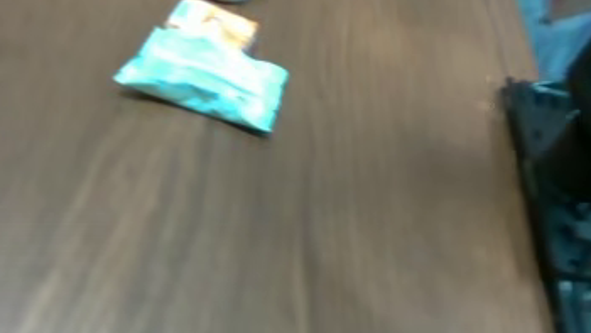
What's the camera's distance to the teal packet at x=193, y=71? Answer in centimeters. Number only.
46.6

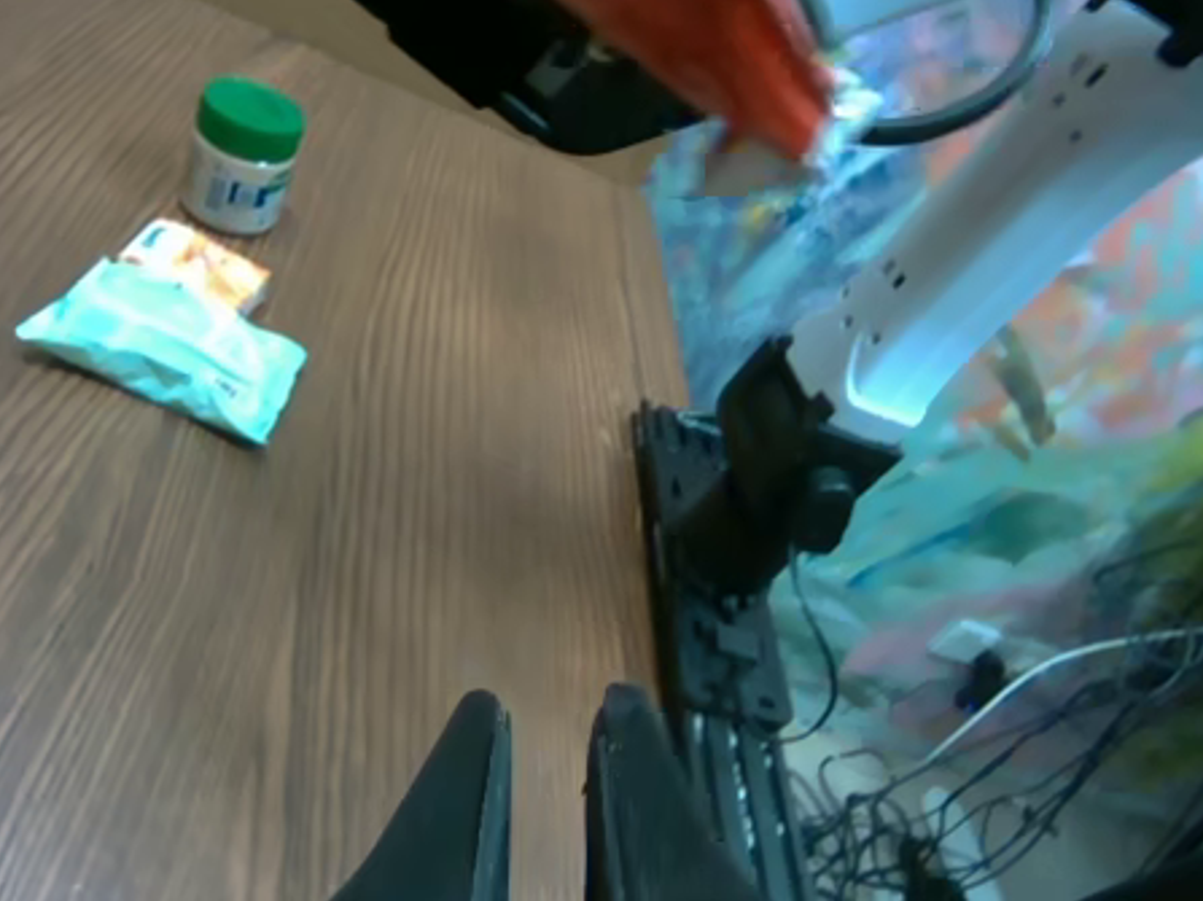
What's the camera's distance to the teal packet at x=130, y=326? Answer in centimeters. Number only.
45.8

